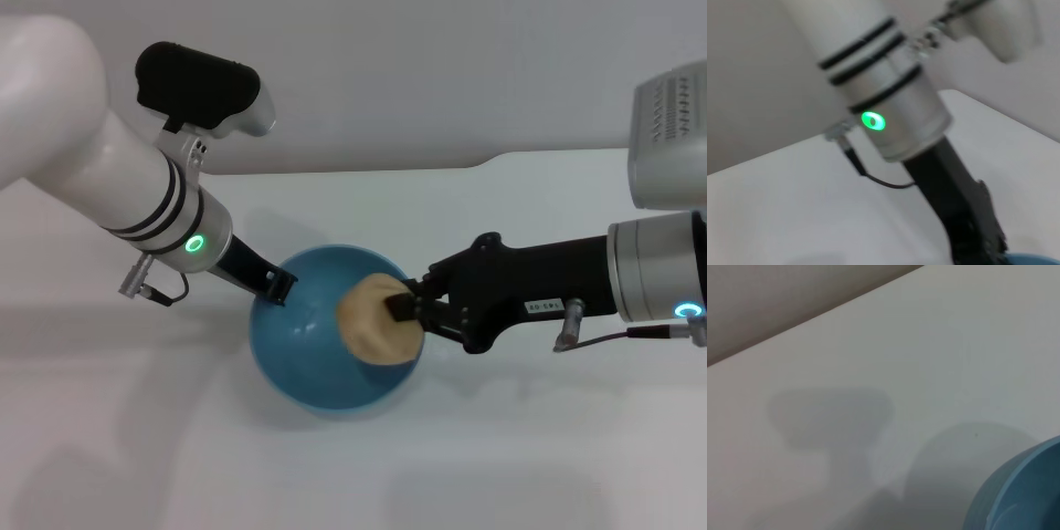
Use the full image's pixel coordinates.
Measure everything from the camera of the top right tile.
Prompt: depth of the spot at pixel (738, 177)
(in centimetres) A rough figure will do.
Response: 73 centimeters

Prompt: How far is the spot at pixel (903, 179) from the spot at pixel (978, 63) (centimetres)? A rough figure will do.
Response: 28 centimeters

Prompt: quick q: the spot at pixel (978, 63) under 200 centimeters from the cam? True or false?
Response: true

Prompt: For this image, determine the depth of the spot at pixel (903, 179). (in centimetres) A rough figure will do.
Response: 64 centimeters

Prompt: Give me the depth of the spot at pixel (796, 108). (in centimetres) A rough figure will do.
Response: 117 centimeters

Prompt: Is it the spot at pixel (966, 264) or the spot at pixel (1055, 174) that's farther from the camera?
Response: the spot at pixel (1055, 174)

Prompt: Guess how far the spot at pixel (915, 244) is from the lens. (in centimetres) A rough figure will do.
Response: 52 centimeters

